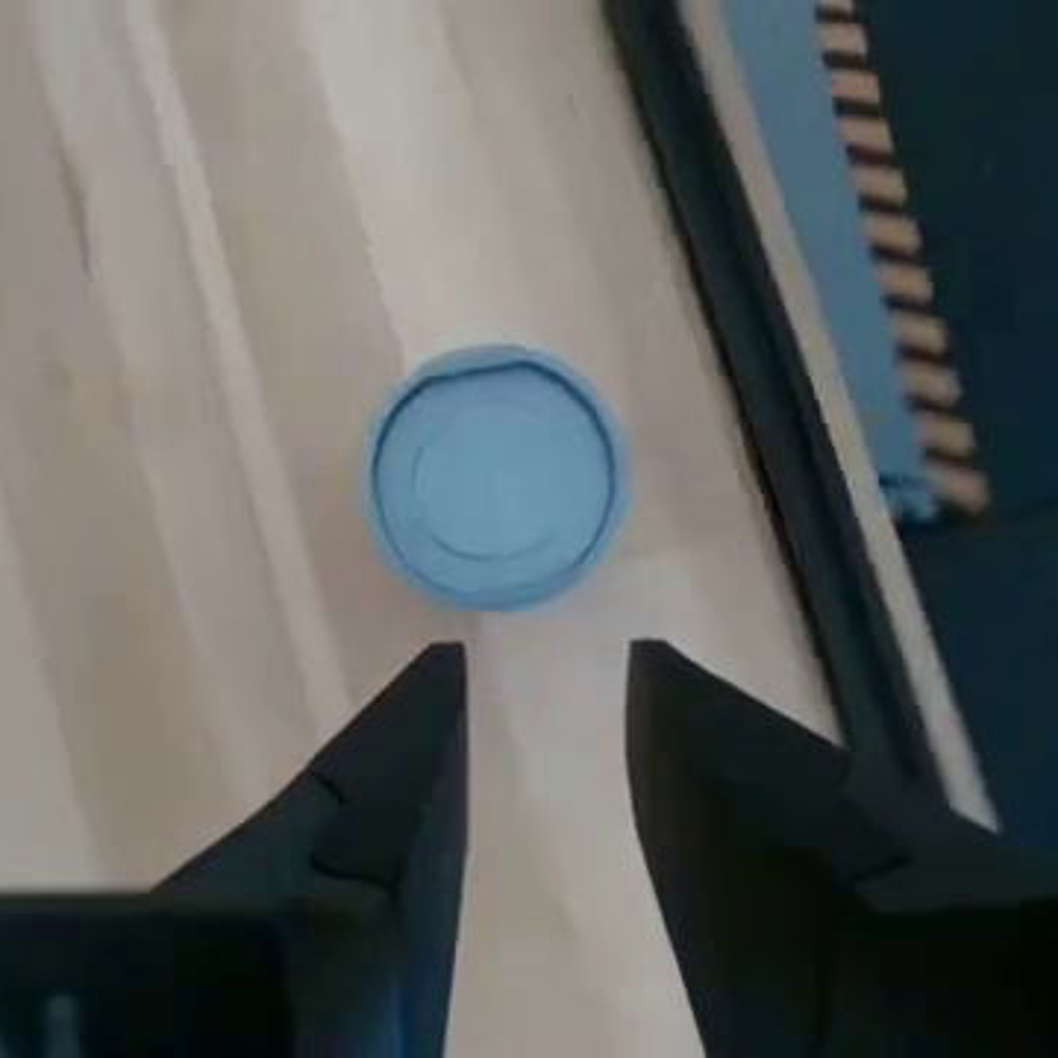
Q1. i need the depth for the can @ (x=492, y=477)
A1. 23.1cm.

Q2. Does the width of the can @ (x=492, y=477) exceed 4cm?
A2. yes

